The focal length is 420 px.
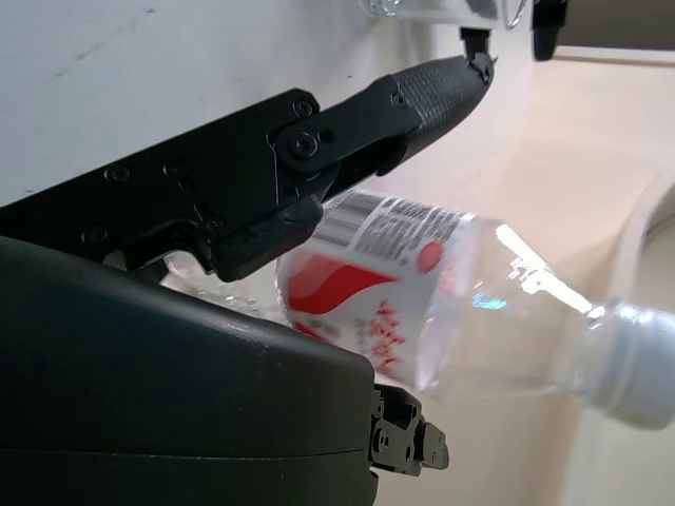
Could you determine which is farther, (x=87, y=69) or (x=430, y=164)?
(x=430, y=164)

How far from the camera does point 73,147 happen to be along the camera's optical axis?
12.6cm

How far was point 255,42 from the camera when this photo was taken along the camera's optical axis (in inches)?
6.96

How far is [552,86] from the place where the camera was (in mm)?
1050

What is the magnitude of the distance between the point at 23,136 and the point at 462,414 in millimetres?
762

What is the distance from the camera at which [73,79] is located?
120mm

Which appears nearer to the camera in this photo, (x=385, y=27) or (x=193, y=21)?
(x=193, y=21)

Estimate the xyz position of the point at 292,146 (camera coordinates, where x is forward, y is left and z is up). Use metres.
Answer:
(0.081, 0.010, 0.021)

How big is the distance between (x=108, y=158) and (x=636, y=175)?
1056 millimetres

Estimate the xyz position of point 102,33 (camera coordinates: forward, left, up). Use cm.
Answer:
(12.4, 7.3, 6.7)

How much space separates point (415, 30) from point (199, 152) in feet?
0.93

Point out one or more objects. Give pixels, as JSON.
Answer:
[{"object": "bottle", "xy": [423, 306]}]

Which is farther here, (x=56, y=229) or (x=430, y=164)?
(x=430, y=164)

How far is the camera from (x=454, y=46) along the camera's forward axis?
387 mm

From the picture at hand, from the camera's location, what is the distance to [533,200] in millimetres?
934

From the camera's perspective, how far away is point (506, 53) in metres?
0.62

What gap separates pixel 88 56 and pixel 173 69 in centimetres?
3.0

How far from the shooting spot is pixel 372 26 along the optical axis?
0.25 metres
